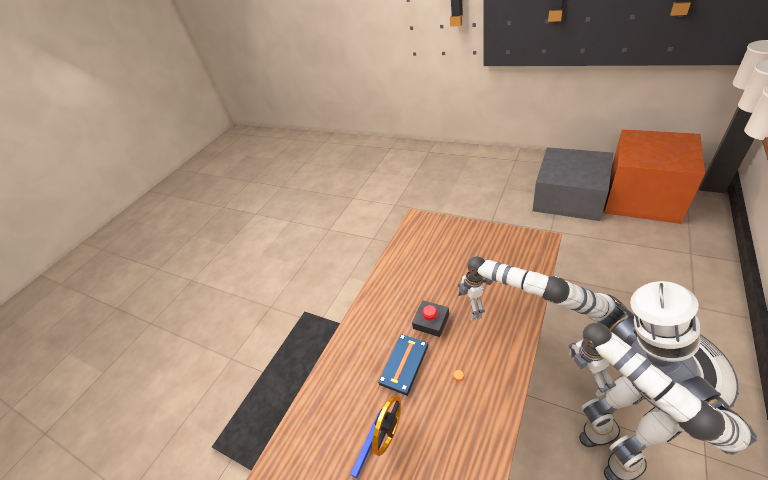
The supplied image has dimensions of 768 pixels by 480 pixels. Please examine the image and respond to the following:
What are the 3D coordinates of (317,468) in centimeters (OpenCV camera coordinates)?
(-22.5, 77.3, 129.8)

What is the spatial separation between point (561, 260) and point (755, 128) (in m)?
1.249

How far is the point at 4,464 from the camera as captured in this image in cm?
243.4

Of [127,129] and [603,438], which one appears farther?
[127,129]

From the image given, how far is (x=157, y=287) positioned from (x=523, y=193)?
3.303m

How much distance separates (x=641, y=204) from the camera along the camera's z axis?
2843 millimetres

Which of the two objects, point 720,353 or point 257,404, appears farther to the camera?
point 257,404

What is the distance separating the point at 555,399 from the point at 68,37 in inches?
199.30

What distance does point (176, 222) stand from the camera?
4.012m

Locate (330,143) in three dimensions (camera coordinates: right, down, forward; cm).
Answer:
(-64.3, -116.0, 461.4)

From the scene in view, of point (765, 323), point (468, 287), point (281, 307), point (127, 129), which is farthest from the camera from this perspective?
point (127, 129)

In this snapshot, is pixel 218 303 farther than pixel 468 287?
Yes

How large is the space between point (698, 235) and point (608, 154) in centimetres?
85.4

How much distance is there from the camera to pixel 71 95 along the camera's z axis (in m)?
3.742

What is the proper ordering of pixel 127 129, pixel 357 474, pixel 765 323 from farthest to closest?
pixel 127 129
pixel 765 323
pixel 357 474

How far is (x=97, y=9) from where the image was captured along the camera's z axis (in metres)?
3.800

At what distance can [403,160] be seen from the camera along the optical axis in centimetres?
407.0

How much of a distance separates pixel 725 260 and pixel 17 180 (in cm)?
572.3

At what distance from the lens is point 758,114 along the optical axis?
75.89 inches

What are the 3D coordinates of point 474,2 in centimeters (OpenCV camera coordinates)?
(73.7, -193.4, 312.7)

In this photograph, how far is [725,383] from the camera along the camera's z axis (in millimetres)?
1195

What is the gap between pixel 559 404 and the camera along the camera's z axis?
209.7 centimetres

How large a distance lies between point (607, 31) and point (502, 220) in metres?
1.552
